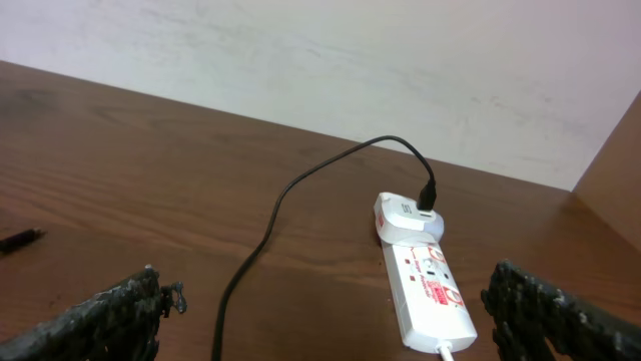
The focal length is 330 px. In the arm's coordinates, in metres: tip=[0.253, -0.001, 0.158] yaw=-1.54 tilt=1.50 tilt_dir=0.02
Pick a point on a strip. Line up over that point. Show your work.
Strip: pixel (431, 295)
Where the gripper would land: below the image
Gap right in the image ≈ 0.135 m
Gap up in the image ≈ 0.146 m
Image right, in the arm's axes = (cos(yaw), sin(yaw)) = (cos(-1.54), sin(-1.54)) = (0.031, -1.000)
Image up, in the arm's axes = (-sin(yaw), cos(yaw)) = (1.000, 0.031)
Move = gap right × image right + gap up × image up = 0.135 × (0.031, -1.000) + 0.146 × (1.000, 0.031) = (0.150, -0.130) m
New position = tip + move = (0.253, -0.001) + (0.150, -0.130) = (0.403, -0.131) m
Length of the move = √(0.150² + (-0.130)²) = 0.198 m
Lined up already (within 0.02 m)? 0.198 ≥ 0.02, so no
